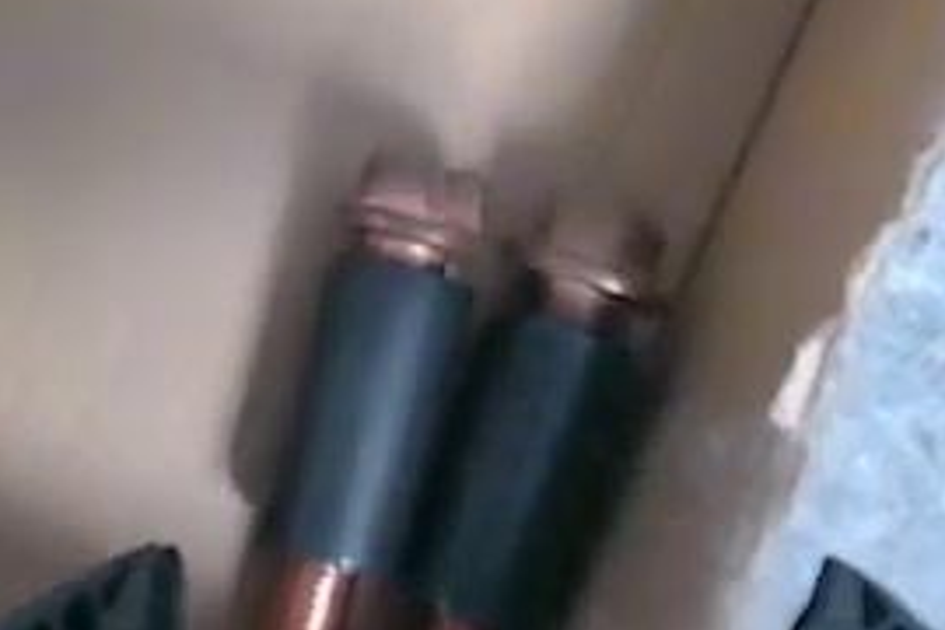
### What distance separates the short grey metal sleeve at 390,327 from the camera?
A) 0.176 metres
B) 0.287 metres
A)

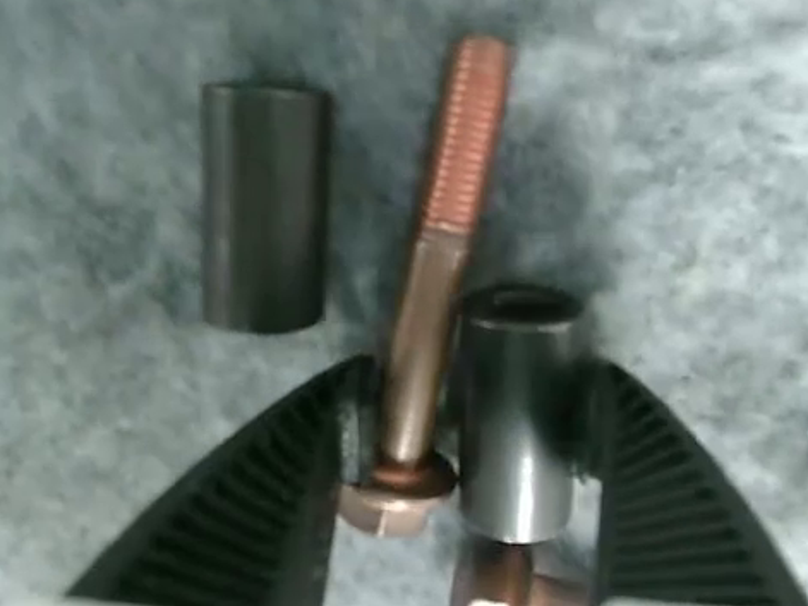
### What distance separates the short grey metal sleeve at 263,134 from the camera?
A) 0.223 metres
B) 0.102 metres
B)

